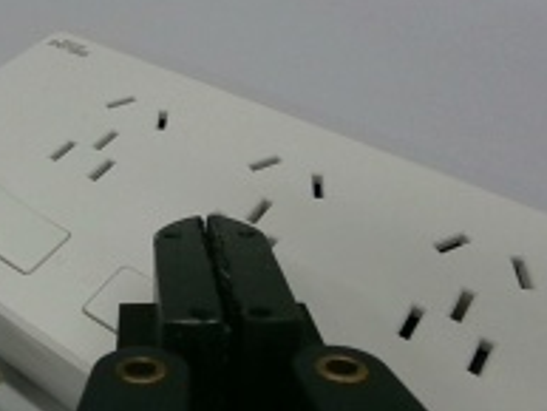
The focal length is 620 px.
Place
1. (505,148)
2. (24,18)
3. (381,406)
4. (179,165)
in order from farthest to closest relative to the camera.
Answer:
(24,18), (505,148), (179,165), (381,406)

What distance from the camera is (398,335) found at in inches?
4.59

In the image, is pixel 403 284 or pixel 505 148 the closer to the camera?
pixel 403 284

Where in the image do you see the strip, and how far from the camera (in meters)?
(117, 219), 0.129 meters

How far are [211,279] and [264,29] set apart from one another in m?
0.168

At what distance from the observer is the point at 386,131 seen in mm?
198

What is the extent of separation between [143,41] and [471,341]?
16.1 cm

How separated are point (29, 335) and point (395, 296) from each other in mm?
70

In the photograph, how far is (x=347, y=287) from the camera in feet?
0.403

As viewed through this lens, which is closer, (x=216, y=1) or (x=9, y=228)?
(x=9, y=228)

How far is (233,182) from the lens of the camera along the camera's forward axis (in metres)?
0.140

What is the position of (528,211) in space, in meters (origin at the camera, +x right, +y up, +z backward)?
(0.052, -0.001, -0.142)

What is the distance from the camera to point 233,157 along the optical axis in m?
0.147

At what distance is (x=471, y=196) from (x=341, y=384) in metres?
0.085

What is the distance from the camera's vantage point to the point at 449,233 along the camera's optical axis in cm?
13.5

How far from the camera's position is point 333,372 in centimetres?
7.4

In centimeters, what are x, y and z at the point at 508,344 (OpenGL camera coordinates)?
(4.1, -2.5, -11.8)

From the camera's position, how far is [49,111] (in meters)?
0.154
